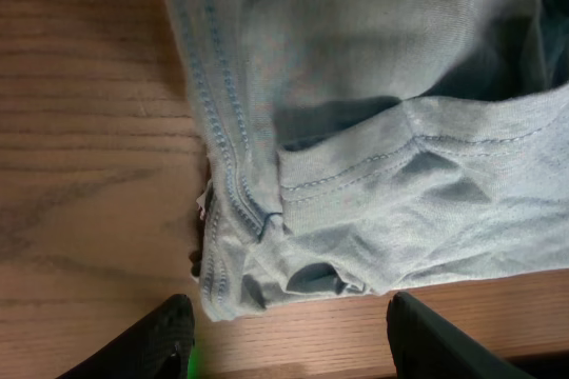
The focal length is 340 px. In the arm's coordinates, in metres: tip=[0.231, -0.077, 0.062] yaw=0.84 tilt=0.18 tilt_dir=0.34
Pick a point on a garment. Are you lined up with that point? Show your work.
Garment: pixel (411, 120)
Spot straight below the gripper: (267, 198)
Offset right in the picture ≈ 0.057 m
Offset up in the picture ≈ 0.032 m
Picture right, in the arm's axes = (cos(yaw), sin(yaw)) = (cos(0.84), sin(0.84)) = (0.667, 0.745)
Picture up, in the arm's axes = (-sin(yaw), cos(yaw)) = (-0.745, 0.667)
Move = offset right × picture right + offset up × picture up = 0.057 × (0.667, 0.745) + 0.032 × (-0.745, 0.667) = (0.014, 0.064) m
New position = tip + move = (0.231, -0.077) + (0.014, 0.064) = (0.245, -0.013) m
Length of the move = √(0.014² + 0.064²) = 0.066 m
Lined up (within 0.02 m)? 0.066 ≥ 0.02, so no
